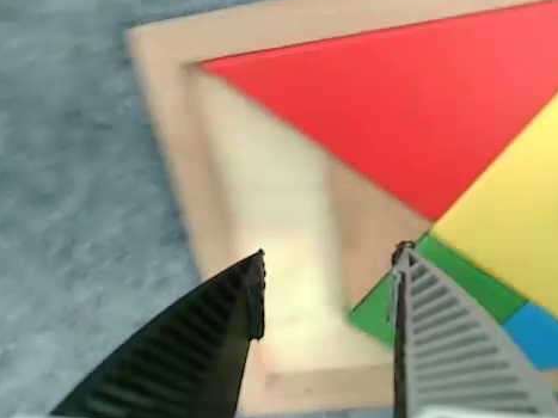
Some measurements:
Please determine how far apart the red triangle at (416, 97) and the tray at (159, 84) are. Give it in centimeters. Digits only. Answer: 6.0
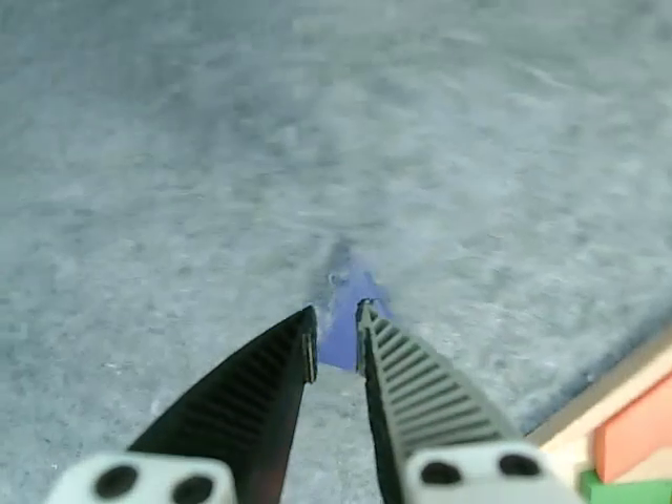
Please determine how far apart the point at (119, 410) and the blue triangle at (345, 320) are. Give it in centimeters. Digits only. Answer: 11.1
